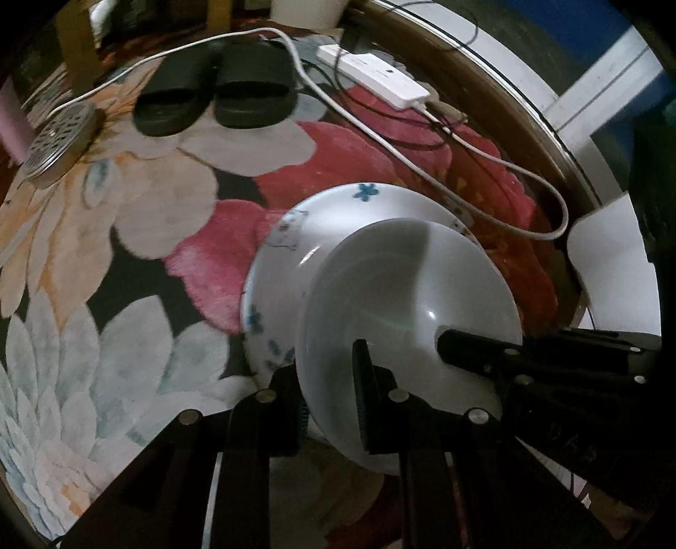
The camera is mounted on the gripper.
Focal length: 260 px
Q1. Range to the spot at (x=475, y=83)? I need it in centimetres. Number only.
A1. 32.1

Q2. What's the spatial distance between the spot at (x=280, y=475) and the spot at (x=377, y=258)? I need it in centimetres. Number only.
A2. 17.2

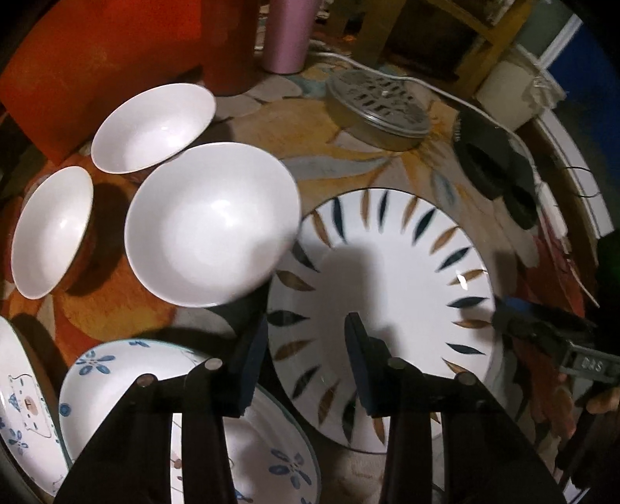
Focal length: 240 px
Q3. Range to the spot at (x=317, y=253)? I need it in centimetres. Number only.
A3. 17.1

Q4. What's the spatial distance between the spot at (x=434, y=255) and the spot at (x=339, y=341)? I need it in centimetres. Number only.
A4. 11.5

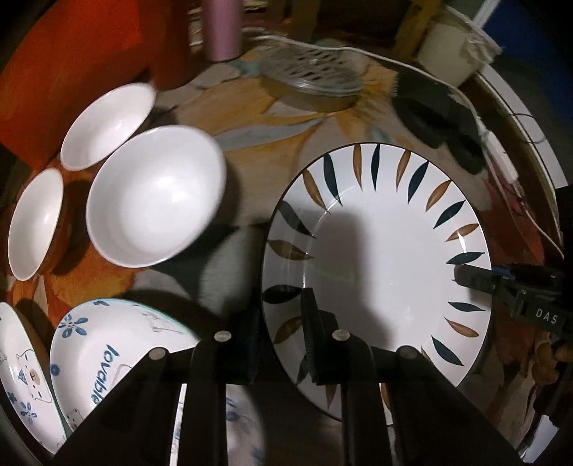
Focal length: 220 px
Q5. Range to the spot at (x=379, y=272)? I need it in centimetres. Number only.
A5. 15.4

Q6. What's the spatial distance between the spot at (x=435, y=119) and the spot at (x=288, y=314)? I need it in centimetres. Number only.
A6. 34.8

